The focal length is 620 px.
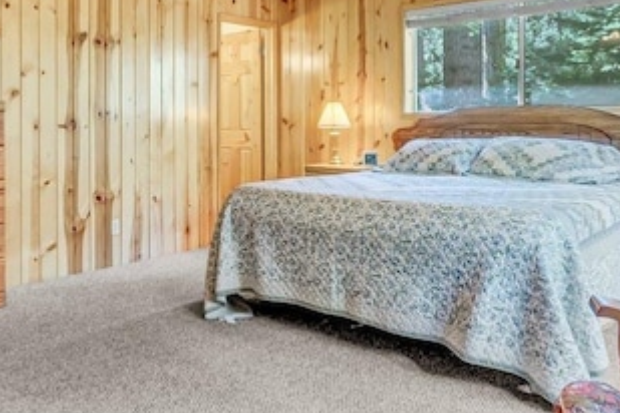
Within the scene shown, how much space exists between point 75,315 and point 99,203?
1233mm

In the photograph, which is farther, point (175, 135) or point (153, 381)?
point (175, 135)

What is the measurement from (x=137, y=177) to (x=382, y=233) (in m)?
2.44

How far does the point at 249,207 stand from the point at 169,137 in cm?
182

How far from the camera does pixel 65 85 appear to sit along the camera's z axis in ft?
13.4

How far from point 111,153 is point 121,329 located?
170 centimetres

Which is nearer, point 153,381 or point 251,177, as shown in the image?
point 153,381

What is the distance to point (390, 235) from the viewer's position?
286cm

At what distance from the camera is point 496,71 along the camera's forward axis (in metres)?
4.60

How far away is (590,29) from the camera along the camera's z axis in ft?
13.7

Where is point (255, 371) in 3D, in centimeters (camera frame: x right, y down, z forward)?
(-24, 68, 268)

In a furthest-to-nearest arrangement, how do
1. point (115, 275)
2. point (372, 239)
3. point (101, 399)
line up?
point (115, 275) → point (372, 239) → point (101, 399)

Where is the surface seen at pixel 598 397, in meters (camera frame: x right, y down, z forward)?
(0.64, 0.42, 1.54)

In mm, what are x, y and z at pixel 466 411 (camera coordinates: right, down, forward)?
(547, 719, 2405)

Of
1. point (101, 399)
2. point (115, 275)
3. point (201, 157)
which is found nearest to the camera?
point (101, 399)

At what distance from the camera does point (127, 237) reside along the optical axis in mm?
4635

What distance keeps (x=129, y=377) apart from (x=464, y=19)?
11.5 feet

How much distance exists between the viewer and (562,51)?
14.1ft

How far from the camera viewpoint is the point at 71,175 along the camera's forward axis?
4187 mm

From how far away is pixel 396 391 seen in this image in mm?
2547

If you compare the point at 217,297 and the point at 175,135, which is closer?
the point at 217,297

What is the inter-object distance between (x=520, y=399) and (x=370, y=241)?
33.5 inches

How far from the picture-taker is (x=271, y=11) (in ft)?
18.4
